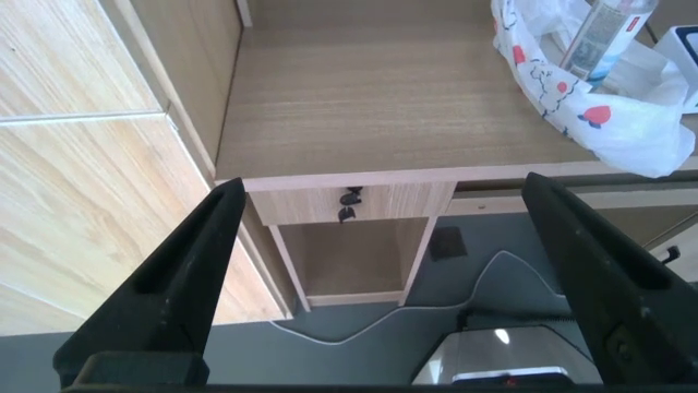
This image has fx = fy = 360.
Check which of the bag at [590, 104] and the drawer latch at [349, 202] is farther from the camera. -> The drawer latch.
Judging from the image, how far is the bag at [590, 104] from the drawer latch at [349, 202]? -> Roughly 0.283 m.
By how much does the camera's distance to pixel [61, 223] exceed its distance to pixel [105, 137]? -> Roughly 0.129 m.
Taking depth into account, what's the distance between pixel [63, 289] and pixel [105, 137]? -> Roughly 0.496 m.
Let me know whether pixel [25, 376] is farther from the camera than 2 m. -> No.
